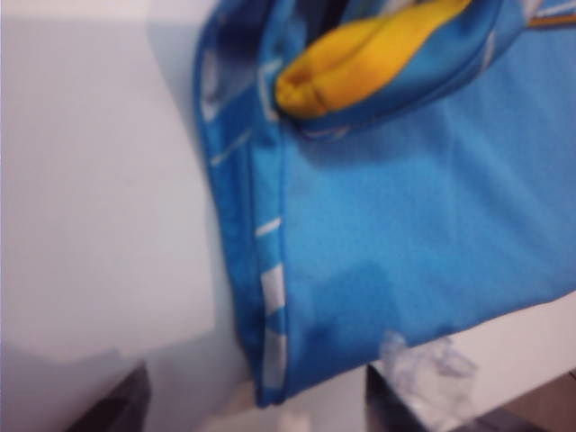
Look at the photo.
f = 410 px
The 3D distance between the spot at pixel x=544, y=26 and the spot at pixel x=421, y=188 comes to 3 inches.
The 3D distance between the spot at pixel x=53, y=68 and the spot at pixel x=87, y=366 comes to 3 inches.
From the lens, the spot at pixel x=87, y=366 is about 4 inches away.
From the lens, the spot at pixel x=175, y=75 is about 4 inches away.
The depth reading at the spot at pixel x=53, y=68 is 4 inches.
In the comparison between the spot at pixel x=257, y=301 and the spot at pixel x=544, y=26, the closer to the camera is the spot at pixel x=257, y=301.
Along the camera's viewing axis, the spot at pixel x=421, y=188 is 6 inches out.
